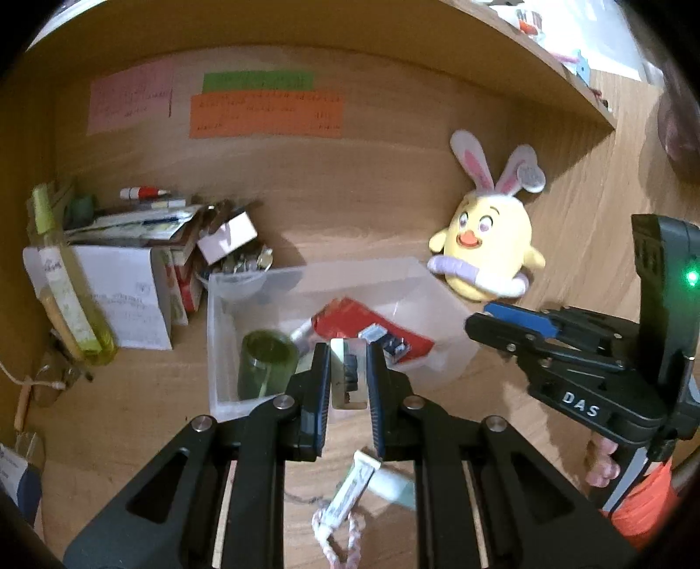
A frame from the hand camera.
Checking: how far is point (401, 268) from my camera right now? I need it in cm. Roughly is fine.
I'd estimate 36 cm.
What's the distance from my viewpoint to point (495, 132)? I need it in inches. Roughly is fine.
Close to 15 in.
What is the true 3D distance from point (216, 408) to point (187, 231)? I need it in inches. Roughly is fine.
Straight line: 8 in.
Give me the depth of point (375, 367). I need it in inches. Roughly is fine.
4 in from the camera.
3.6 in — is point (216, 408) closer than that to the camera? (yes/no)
no
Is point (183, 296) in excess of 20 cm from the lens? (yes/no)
yes
